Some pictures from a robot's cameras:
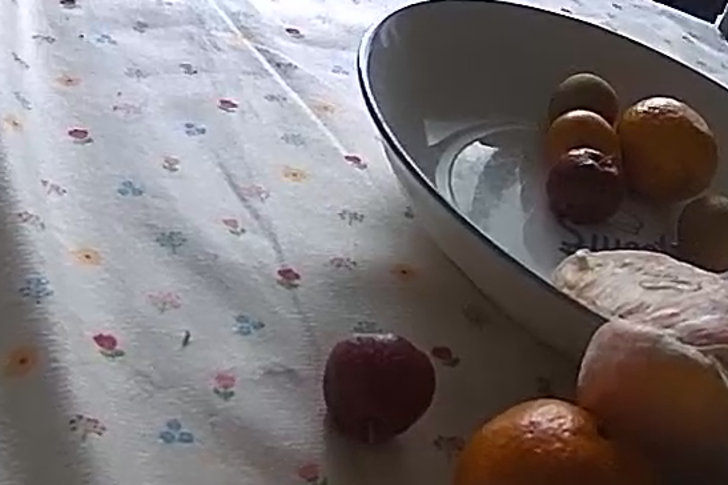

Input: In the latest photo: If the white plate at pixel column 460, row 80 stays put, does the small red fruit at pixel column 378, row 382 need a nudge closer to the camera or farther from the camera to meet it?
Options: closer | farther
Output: farther
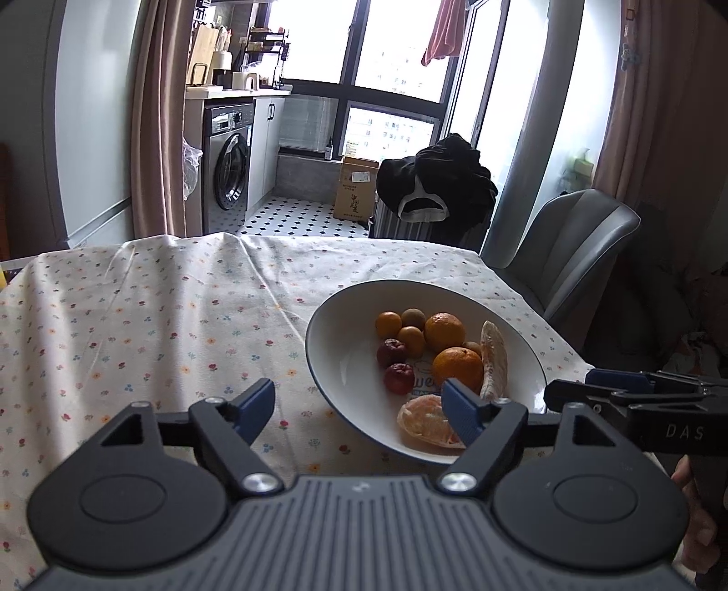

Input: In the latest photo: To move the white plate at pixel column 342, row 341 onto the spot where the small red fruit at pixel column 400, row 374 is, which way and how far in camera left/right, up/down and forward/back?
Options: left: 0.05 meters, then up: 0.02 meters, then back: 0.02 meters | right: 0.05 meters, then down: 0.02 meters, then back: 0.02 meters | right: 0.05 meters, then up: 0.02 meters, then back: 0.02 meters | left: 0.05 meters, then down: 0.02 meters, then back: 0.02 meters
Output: right: 0.05 meters, then down: 0.02 meters, then back: 0.02 meters
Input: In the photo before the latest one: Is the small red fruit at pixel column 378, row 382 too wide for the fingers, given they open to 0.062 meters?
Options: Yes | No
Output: No
